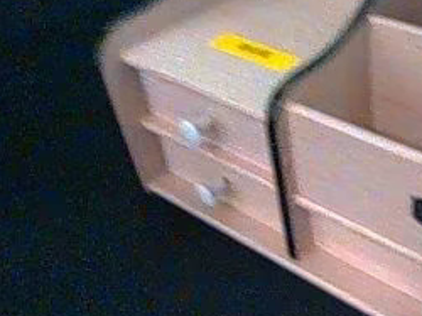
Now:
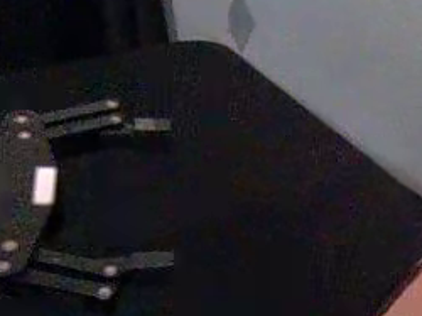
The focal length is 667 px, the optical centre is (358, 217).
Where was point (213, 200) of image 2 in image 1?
[77, 3]
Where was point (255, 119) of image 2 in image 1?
out of view
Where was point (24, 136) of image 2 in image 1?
out of view
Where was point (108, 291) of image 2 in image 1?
out of view
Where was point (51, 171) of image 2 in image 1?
out of view
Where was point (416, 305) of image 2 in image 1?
out of view
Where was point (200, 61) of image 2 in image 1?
out of view
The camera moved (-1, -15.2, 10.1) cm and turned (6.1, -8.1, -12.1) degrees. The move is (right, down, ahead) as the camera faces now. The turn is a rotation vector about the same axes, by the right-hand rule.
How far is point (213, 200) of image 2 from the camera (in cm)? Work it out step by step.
In image 1: (77, 3)
Lens distortion: small
Without the rotation = (77, 3) rotated by (-6.1, 8.1, 12.1) degrees = (228, 46)
Parallax in y = 46 - 200 = -154 px
Pixels from centre = 46 - 217 = -171 px
Depth = (focal length · move down - pixels from centre · move ahead) / parallax = (667 · (-15.2) - (-171) · 10.1) / (-154) = (-10138.4 - (-1727.1)) / (-154) = -8411.3 / (-154) = 54.6 cm
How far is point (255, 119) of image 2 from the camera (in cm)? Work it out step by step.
In image 1: out of view, so can't triangulate
Depth ≈ 65.0 cm
